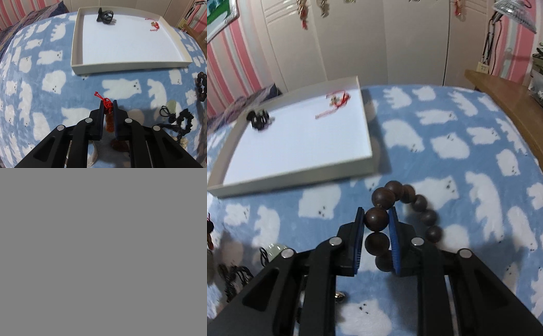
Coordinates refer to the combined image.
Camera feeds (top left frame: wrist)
Which is nearer in depth, the shallow white cardboard tray at (x=127, y=65) or pixel (x=102, y=61)?
A) pixel (x=102, y=61) B) the shallow white cardboard tray at (x=127, y=65)
B) the shallow white cardboard tray at (x=127, y=65)
How far does pixel (x=46, y=95) lie from the point of view of this shot?
A) 15.7 centimeters B) 26.8 centimeters
A) 15.7 centimeters
Can you tell how far pixel (x=109, y=119) is from the camera?
A) 6.0 centimeters B) 11.0 centimeters
B) 11.0 centimeters
Looking at this photo, would you say pixel (x=138, y=44) is nearer to the camera than pixel (x=88, y=86)?
A) No B) Yes
A) No
what is distance of pixel (x=130, y=101) to the camera
A) 52.9 centimeters B) 29.4 centimeters C) 9.1 centimeters D) 16.3 centimeters
D) 16.3 centimeters
Pixel (x=46, y=95) is how far from pixel (x=138, y=44)?
A) 40.9 centimeters B) 24.8 centimeters C) 9.1 centimeters D) 15.1 centimeters
B) 24.8 centimeters
Checking: how far is pixel (x=129, y=69) from my camera right now?
A) 8.1 centimeters B) 17.7 centimeters C) 3.7 centimeters D) 38.6 centimeters
B) 17.7 centimeters
